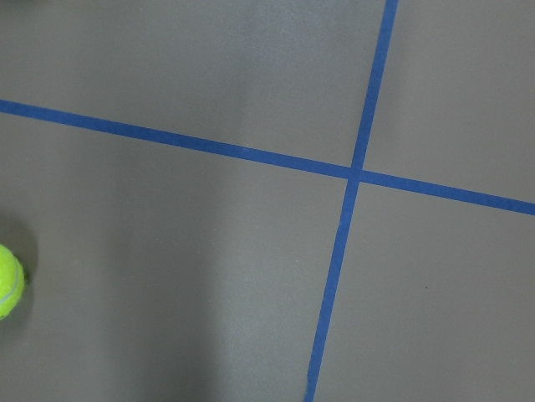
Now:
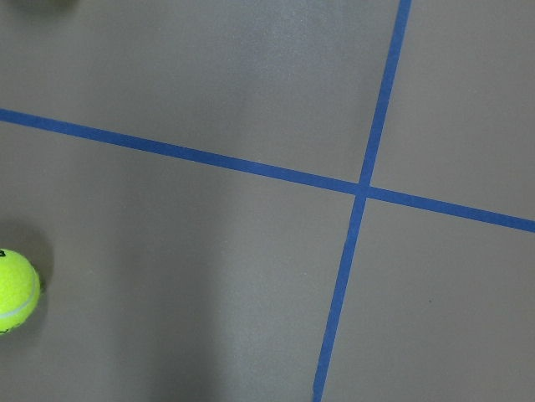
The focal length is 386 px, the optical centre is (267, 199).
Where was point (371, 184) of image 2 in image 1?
[364, 168]
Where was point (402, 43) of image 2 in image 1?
[394, 22]
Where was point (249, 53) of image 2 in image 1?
[236, 33]
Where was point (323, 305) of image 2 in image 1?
[316, 293]
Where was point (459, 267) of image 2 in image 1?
[455, 252]
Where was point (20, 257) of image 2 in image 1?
[2, 248]
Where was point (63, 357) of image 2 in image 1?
[50, 350]
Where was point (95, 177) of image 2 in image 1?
[79, 164]
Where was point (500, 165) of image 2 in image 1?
[496, 146]
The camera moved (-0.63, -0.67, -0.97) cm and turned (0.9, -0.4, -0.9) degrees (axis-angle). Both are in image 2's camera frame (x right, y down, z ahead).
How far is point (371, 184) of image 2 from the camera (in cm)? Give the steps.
In image 1: (364, 168)
Lens distortion: small
Without the rotation = (364, 168) rotated by (-0.9, 0.4, 0.9) degrees = (367, 176)
Disparity in y = 176 - 184 = -8 px, too small to triangulate
Depth by eye ≈ 33.9 cm
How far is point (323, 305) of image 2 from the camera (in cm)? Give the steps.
In image 1: (316, 293)
Lens distortion: small
Without the rotation = (316, 293) rotated by (-0.9, 0.4, 0.9) degrees = (317, 300)
Disparity in x = 317 - 323 = -6 px, too small to triangulate
Depth by eye ≈ 34.5 cm
